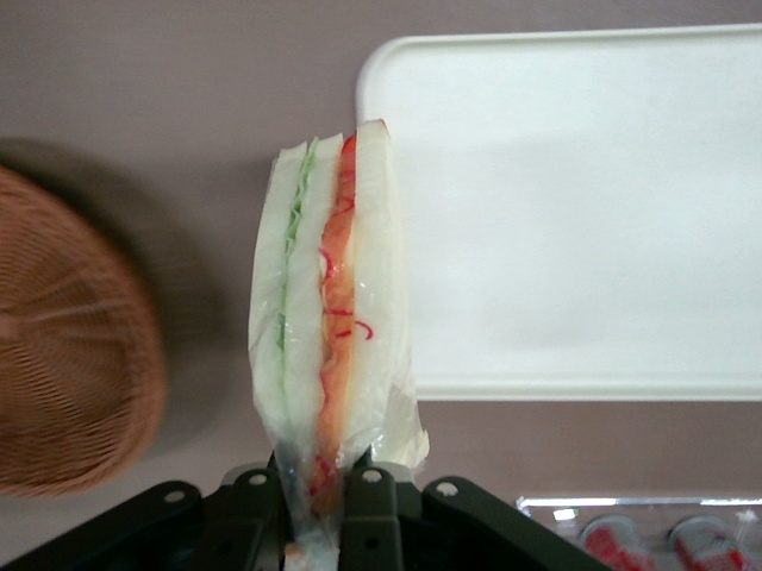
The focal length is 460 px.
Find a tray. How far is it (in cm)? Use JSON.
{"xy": [572, 215], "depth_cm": 32.6}
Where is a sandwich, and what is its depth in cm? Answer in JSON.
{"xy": [330, 322], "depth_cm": 13.8}
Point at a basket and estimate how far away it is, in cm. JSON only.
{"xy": [64, 368], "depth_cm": 38.5}
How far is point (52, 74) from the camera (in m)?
0.308
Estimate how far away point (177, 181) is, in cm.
33.3
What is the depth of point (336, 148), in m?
0.182
